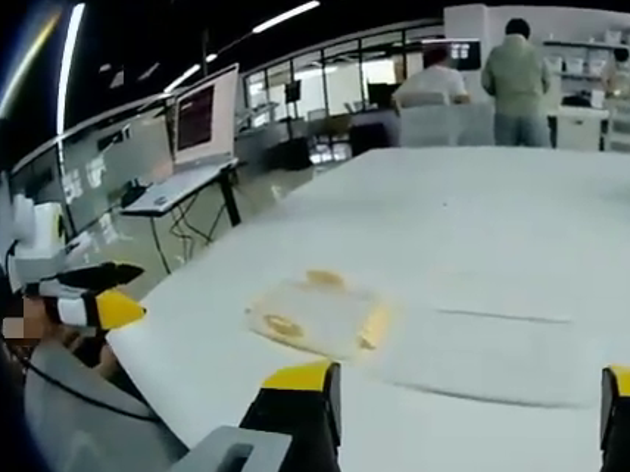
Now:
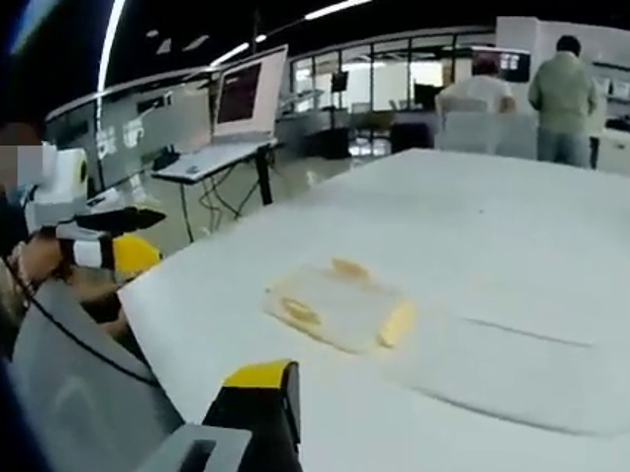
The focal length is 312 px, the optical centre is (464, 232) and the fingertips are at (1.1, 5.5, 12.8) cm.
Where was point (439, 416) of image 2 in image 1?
[426, 407]
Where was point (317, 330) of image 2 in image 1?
[301, 341]
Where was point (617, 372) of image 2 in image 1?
[592, 345]
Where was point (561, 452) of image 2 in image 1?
[548, 427]
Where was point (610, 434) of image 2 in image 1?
[592, 405]
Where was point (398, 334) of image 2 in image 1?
[379, 335]
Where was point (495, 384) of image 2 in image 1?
[476, 370]
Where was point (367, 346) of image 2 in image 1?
[350, 350]
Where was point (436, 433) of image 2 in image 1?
[426, 423]
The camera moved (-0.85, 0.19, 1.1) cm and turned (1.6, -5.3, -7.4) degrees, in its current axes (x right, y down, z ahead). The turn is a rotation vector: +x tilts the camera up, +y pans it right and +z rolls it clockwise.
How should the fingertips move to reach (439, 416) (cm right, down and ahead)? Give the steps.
In image 1: (426, 407)
Lens distortion: too large to triangulate
Depth by eye ≈ 22.0 cm
Right of the camera ≈ -2.0 cm
Down from the camera ≈ 14.9 cm
From the fingertips = (right, down, depth) - fingertips = (-2.0, 14.9, 22.0) - (1.1, 5.5, 12.8) = (-3.1, 9.4, 9.2) cm
Is that point where the fingertips would close? no
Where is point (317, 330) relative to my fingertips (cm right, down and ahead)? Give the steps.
In image 1: (301, 341)
Lens distortion: too large to triangulate
Depth by eye ≈ 30.2 cm
Right of the camera ≈ -16.1 cm
Down from the camera ≈ 10.7 cm
From the fingertips = (right, down, depth) - fingertips = (-16.1, 10.7, 30.2) - (1.1, 5.5, 12.8) = (-17.2, 5.2, 17.4) cm
Is that point where the fingertips would close? no
